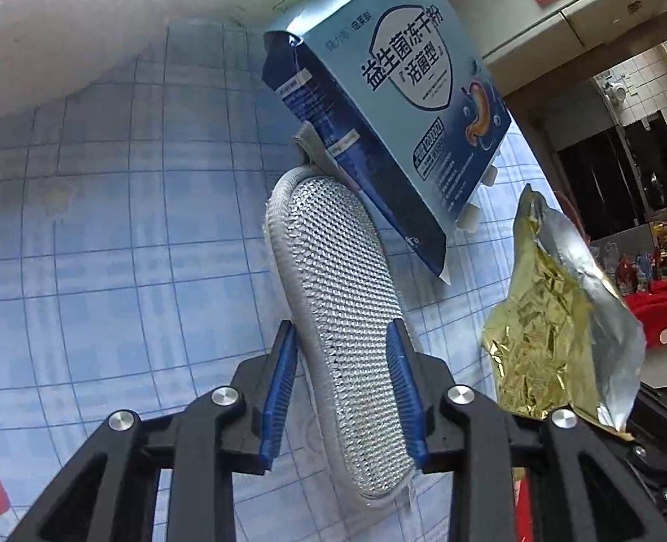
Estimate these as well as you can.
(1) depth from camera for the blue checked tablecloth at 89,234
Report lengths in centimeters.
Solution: approximately 11.1 cm
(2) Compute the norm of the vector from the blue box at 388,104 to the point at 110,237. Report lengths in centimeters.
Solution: approximately 13.0 cm
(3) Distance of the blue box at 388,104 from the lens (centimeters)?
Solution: approximately 14.0 cm
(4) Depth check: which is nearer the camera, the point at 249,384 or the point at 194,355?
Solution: the point at 249,384
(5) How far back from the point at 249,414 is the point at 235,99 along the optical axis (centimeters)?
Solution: approximately 8.0 cm
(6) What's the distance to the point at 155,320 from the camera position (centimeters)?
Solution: approximately 12.1 cm
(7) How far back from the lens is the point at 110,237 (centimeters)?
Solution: approximately 11.6 cm
